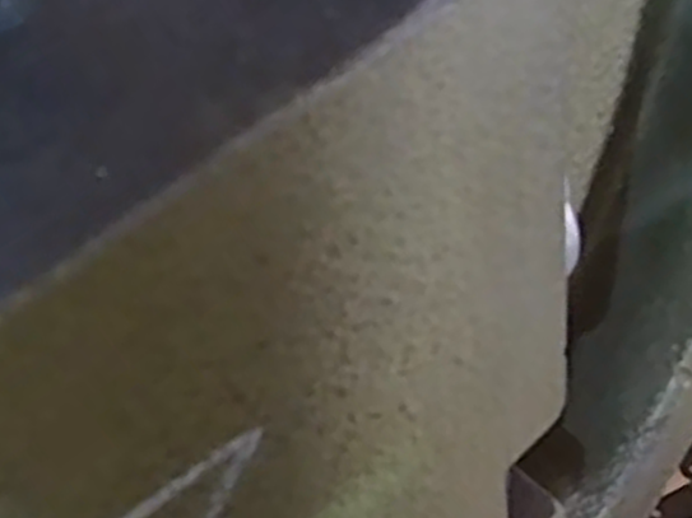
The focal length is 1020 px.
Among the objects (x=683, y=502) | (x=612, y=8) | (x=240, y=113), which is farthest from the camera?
(x=683, y=502)

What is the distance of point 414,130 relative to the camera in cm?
8.4

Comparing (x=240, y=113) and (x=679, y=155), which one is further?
(x=679, y=155)

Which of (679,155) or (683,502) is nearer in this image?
(679,155)

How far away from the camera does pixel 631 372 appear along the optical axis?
6.91 inches

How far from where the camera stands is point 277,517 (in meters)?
0.101

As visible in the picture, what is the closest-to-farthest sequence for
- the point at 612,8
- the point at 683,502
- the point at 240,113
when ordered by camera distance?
the point at 240,113, the point at 612,8, the point at 683,502

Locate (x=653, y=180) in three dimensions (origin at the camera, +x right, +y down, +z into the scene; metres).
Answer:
(0.051, -0.013, 0.169)

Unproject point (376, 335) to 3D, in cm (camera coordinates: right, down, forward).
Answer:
(0.3, 0.7, 9.6)

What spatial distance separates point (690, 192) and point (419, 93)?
3.80 inches

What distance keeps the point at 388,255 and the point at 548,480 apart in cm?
11.1

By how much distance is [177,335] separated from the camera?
0.254 ft

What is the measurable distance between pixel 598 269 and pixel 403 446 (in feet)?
0.255

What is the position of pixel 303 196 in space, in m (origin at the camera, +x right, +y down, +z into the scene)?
(-0.003, -0.005, 0.079)

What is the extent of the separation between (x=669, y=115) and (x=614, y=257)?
0.088 feet

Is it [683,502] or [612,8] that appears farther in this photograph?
[683,502]

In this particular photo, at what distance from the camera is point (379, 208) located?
86mm

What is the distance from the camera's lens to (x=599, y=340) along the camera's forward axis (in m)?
0.179

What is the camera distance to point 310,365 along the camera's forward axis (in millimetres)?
91

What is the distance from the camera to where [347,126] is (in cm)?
7.8

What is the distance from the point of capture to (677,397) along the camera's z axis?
172mm
